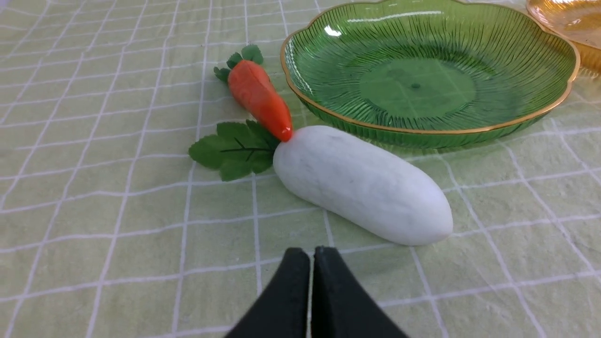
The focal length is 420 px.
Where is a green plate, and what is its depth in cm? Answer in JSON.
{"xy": [422, 73], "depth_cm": 41.9}
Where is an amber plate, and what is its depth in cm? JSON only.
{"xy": [570, 17], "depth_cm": 45.9}
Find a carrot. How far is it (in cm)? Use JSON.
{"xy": [247, 79], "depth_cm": 35.3}
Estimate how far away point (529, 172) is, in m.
0.309
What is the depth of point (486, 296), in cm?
23.9
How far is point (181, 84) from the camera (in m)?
0.437
